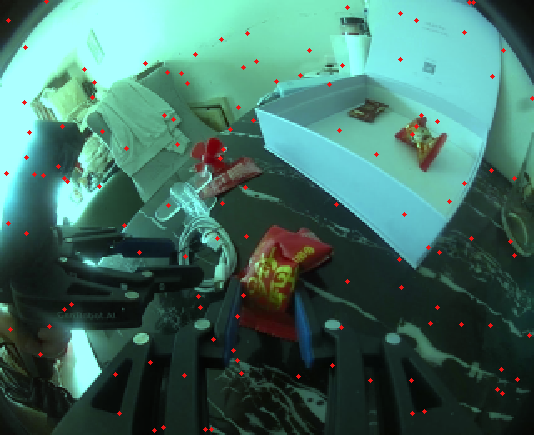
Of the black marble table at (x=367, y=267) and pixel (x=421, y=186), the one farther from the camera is pixel (x=421, y=186).
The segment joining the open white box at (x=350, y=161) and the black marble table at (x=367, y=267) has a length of 8.0 cm.
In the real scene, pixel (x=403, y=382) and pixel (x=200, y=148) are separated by 28.0 cm, point to point.
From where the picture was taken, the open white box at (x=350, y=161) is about 13.2 cm away.
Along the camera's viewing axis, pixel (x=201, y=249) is 18.8 cm out.
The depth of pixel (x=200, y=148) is 23.6 cm.
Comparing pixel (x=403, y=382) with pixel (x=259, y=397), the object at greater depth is pixel (x=259, y=397).
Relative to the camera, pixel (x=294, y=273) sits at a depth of 11.1 cm.
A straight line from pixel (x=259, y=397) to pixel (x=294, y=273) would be 9.1 cm long.
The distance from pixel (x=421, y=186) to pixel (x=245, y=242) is 18.4 cm.
